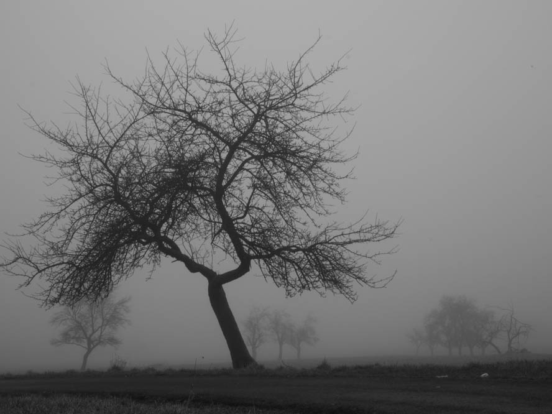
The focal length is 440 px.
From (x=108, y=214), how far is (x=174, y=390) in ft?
21.8

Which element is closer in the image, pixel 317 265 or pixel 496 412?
pixel 496 412

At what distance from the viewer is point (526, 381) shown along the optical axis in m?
7.18

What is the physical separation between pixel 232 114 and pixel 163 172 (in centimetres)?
255

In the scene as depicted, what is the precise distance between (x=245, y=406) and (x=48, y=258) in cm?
924

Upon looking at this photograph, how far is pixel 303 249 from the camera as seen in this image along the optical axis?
1281 cm

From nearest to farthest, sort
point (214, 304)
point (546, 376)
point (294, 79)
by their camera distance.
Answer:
point (546, 376), point (294, 79), point (214, 304)

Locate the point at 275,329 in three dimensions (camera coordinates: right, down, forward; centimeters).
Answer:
(-8, 2187, 7901)

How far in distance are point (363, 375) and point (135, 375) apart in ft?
22.4

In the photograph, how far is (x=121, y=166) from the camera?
1337cm

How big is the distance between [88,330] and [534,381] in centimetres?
4642

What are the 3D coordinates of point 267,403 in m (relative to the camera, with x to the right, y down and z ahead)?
(-0.12, 2.84, 6.39)

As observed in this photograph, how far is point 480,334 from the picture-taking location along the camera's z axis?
218ft

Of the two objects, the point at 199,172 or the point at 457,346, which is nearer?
the point at 199,172

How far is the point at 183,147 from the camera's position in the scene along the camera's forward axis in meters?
12.8

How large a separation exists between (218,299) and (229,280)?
744 millimetres

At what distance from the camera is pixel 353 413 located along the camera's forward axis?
5469 millimetres

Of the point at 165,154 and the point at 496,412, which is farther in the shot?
the point at 165,154

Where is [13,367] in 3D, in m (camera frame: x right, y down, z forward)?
(-45.46, 27.86, 76.36)

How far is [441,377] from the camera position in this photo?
8247 mm

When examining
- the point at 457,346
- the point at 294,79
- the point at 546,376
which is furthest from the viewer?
the point at 457,346

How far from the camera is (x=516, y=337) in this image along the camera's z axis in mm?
38242

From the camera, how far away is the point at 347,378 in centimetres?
883
